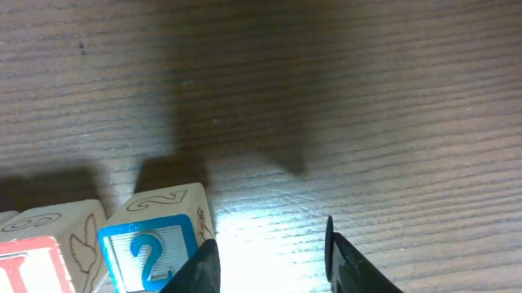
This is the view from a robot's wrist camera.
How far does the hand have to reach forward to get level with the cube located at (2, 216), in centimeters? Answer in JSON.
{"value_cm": 1.7}
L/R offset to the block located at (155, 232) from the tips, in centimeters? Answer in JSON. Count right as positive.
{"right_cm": -3.4}
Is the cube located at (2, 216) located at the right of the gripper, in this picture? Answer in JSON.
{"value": false}
